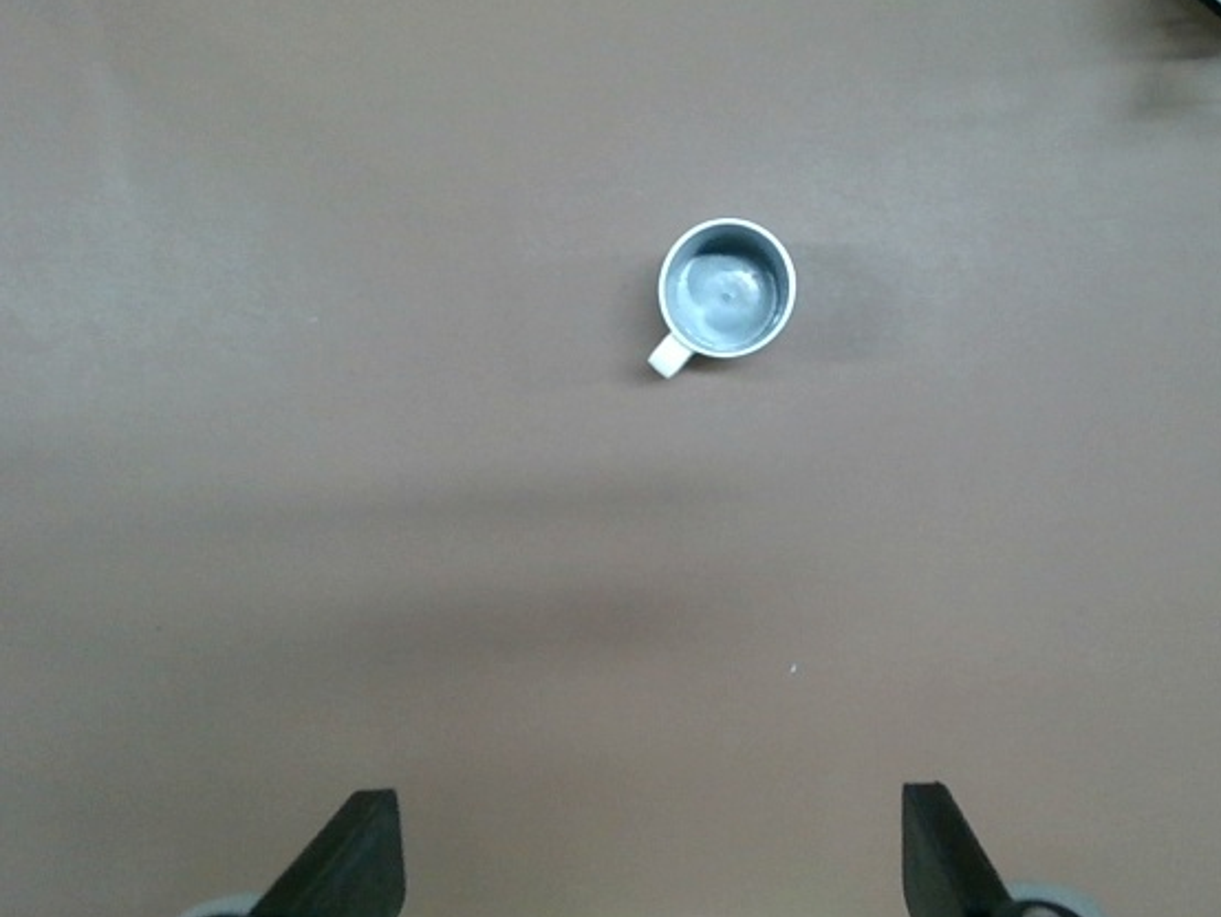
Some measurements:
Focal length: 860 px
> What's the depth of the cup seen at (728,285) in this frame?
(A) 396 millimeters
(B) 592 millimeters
B
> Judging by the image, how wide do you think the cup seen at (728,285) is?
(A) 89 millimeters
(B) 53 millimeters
A
